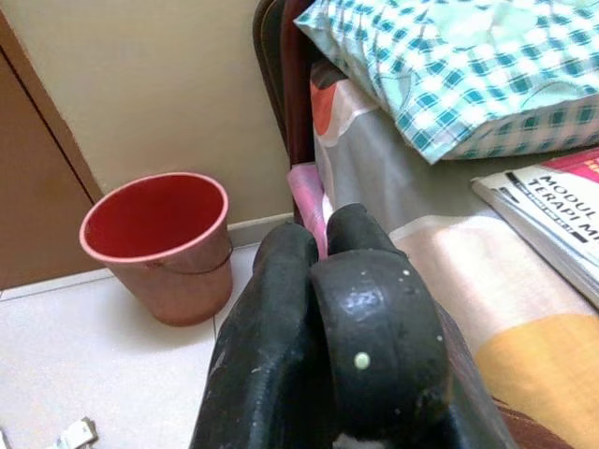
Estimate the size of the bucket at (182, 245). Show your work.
Real size ≈ 35.0 cm
Endpoints: (121, 188), (230, 291)
Apparent size = √((230 − 121)² + (291 − 188)²) = 150 px
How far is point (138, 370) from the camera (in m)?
0.84
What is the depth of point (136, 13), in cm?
66.3
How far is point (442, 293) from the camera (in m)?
0.34
